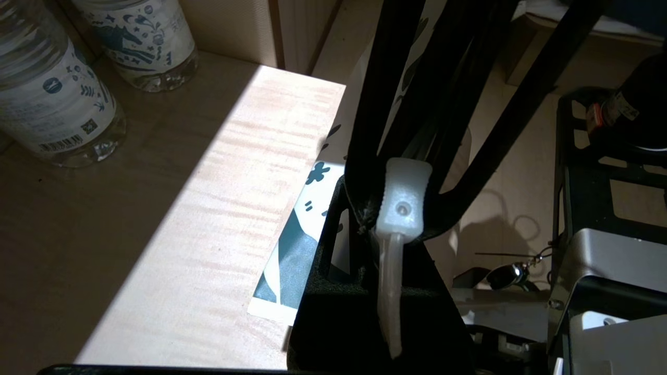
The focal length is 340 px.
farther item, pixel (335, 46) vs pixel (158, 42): pixel (335, 46)
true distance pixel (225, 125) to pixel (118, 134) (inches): 3.2
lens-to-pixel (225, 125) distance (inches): 11.2
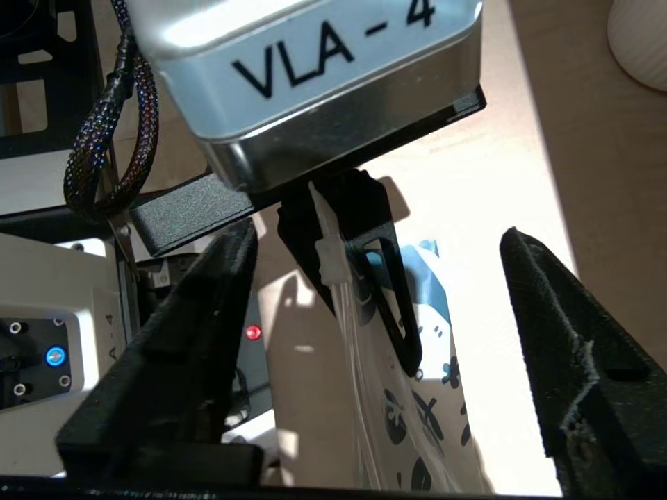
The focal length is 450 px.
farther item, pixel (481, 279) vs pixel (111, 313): pixel (111, 313)
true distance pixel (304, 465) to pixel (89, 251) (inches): 10.5
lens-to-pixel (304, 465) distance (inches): 11.0
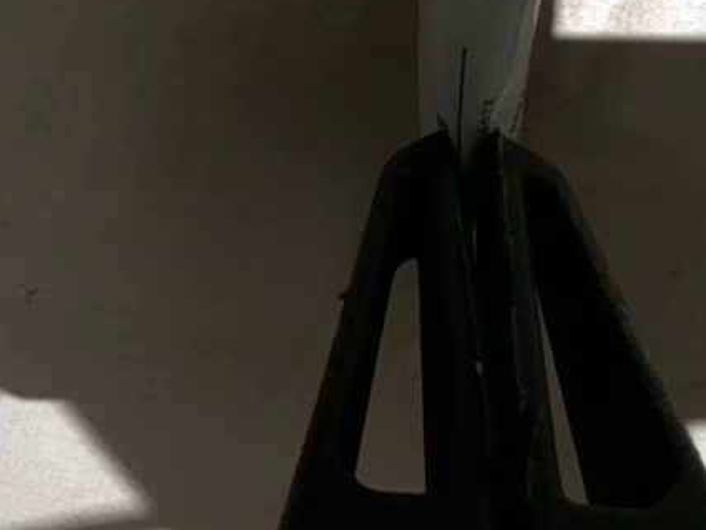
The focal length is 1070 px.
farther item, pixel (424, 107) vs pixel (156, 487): pixel (156, 487)
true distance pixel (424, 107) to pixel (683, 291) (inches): 1.8
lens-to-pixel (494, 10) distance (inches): 4.3
